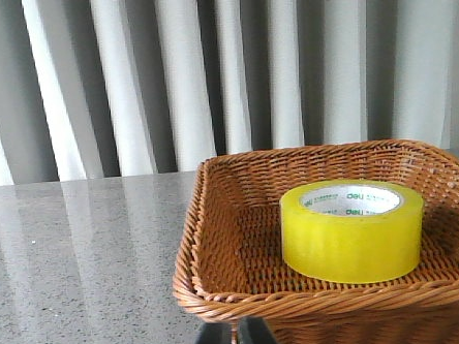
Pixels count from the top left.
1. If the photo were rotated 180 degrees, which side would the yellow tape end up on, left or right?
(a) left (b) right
(a)
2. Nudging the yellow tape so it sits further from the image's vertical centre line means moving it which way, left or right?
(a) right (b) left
(a)
